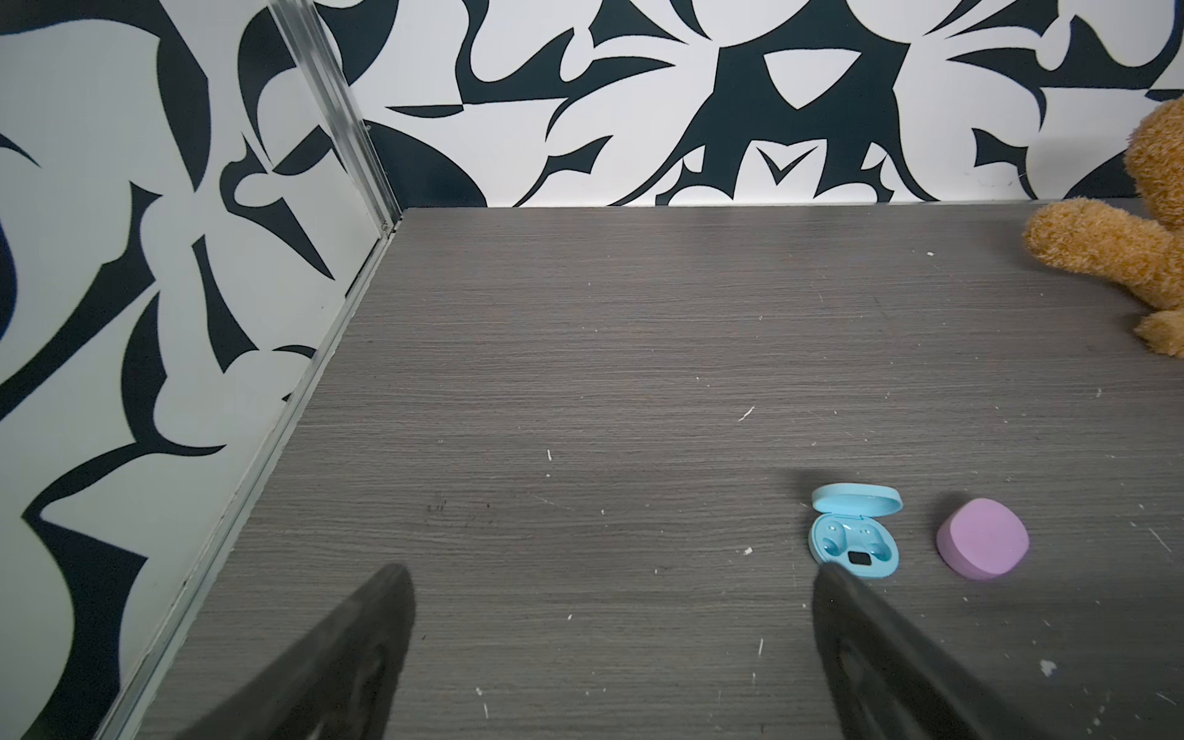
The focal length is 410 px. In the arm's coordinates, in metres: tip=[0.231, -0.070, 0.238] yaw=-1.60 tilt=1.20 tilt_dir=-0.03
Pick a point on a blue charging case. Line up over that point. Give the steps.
Blue charging case: pixel (853, 541)
Spot straight below the gripper: (606, 695)
Error right in the image ~ 0.181 m
Error up in the image ~ 0.082 m
Image right, in the arm's axes = (cos(yaw), sin(yaw)) = (cos(-1.60), sin(-1.60)) = (-0.029, -1.000)
Image up, in the arm's axes = (-sin(yaw), cos(yaw)) = (1.000, -0.029)
Move = error right * image right + error up * image up = 0.181 * (-0.029, -1.000) + 0.082 * (1.000, -0.029) = (0.077, -0.183) m
New position = tip + move = (0.231, -0.070) + (0.077, -0.183) = (0.308, -0.253) m
Length of the move = sqrt(0.077**2 + (-0.183)**2) = 0.199 m
Lined up already (within 0.02 m)? 0.199 >= 0.02, so no
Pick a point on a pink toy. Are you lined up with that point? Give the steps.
Pink toy: pixel (980, 535)
Spot straight below the gripper: (606, 695)
Error right in the image ~ 0.269 m
Error up in the image ~ 0.082 m
Image right, in the arm's axes = (cos(yaw), sin(yaw)) = (cos(-1.60), sin(-1.60)) = (-0.029, -1.000)
Image up, in the arm's axes = (-sin(yaw), cos(yaw)) = (1.000, -0.029)
Move = error right * image right + error up * image up = 0.269 * (-0.029, -1.000) + 0.082 * (1.000, -0.029) = (0.074, -0.271) m
New position = tip + move = (0.231, -0.070) + (0.074, -0.271) = (0.305, -0.341) m
Length of the move = sqrt(0.074**2 + (-0.271)**2) = 0.281 m
Lined up (within 0.02 m)? 0.281 >= 0.02, so no
